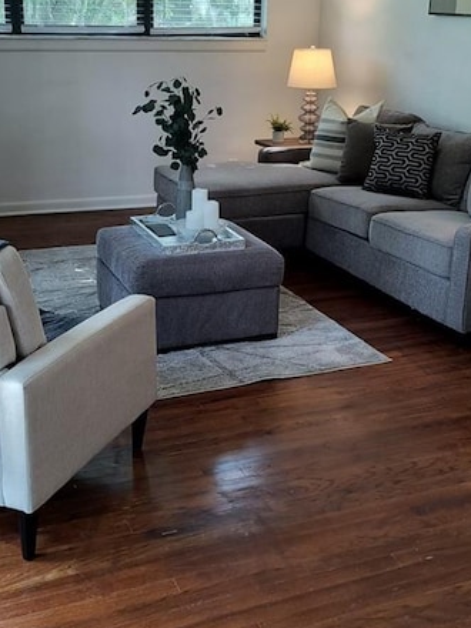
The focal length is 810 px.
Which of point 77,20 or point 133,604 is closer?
point 133,604

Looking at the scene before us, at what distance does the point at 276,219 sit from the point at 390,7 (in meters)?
1.91

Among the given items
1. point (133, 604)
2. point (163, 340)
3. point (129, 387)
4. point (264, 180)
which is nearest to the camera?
point (133, 604)

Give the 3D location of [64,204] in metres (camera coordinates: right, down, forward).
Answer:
(-1.32, -0.85, 6.19)

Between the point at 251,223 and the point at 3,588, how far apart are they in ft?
10.3

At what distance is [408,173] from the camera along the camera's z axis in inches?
189

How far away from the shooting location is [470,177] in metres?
4.56

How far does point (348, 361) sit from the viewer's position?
3.78 meters

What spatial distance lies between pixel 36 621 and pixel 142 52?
4777mm

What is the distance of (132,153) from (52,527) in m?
4.21

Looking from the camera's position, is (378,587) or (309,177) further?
(309,177)

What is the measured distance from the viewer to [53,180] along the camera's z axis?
6098mm

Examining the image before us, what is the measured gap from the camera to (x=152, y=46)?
6.04 m

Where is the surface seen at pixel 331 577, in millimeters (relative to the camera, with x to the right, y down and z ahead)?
(274, 748, 2362)

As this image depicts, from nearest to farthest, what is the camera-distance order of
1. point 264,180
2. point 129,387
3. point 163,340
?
point 129,387
point 163,340
point 264,180

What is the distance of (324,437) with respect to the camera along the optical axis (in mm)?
3121

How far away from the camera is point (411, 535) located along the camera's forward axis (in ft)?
8.40

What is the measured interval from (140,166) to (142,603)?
4567 mm

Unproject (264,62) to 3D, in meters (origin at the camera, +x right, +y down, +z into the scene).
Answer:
(0.24, -2.06, 6.49)

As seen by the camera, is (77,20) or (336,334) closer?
(336,334)

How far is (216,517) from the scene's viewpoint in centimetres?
262

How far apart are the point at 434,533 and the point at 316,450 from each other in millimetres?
585

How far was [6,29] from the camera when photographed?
5.66 metres
